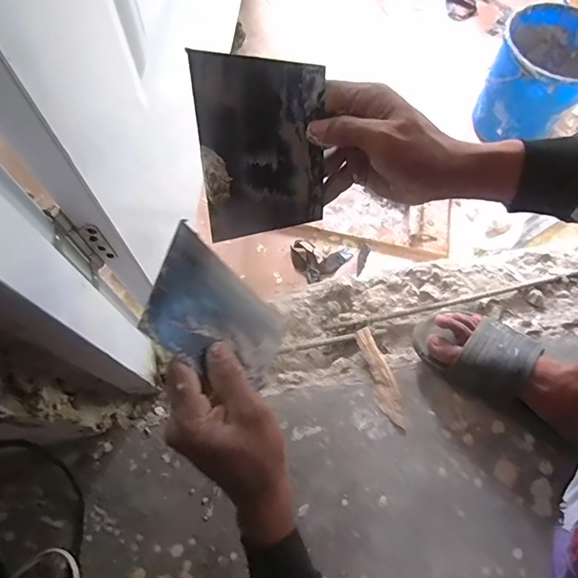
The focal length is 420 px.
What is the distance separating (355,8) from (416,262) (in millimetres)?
930

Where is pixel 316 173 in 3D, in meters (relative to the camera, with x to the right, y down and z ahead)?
(0.023, -0.099, 0.360)

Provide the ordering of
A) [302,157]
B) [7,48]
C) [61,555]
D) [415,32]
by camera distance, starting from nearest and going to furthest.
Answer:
[302,157]
[61,555]
[7,48]
[415,32]

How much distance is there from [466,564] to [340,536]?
0.16m

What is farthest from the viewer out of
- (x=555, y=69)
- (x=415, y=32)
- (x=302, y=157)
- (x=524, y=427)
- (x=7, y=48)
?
(x=415, y=32)

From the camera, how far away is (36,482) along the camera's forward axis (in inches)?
21.52

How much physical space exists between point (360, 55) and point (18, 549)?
1.51 m

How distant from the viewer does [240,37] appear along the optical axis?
1.27 meters

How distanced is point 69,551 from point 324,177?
0.54m

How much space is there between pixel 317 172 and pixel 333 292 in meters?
0.34

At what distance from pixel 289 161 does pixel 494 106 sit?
940 millimetres

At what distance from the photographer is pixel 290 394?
608 millimetres

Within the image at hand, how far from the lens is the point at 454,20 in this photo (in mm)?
1364

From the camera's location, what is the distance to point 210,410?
31.0cm

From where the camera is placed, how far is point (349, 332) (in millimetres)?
649

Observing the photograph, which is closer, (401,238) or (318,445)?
(318,445)

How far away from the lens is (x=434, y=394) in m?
0.61

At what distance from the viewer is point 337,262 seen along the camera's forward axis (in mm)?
1007

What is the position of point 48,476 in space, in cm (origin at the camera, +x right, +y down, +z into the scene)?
(-31.1, 24.2, 55.1)

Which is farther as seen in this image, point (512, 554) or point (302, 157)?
point (512, 554)

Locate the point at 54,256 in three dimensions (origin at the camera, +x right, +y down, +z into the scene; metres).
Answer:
(-0.183, -0.025, 0.332)

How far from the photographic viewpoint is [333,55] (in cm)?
138.9
